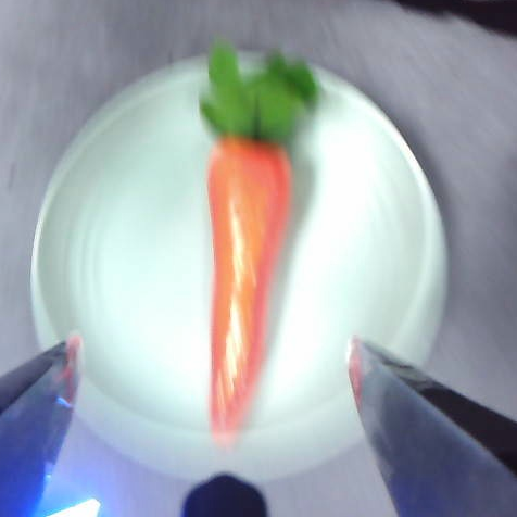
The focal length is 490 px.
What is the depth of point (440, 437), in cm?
8.5
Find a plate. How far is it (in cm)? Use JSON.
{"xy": [123, 256], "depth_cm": 27.9}
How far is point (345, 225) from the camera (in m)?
0.243
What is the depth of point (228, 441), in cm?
24.5
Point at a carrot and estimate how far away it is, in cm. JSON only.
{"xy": [247, 236], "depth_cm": 22.5}
